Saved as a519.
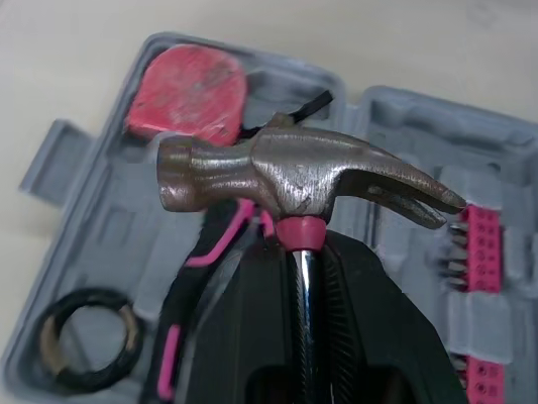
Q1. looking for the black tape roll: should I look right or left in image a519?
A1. left

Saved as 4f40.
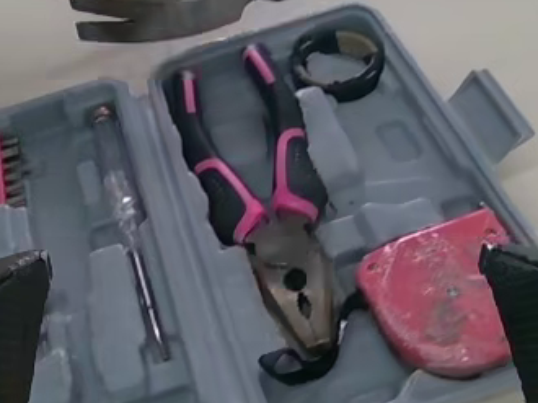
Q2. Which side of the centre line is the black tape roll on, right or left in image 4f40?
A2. right

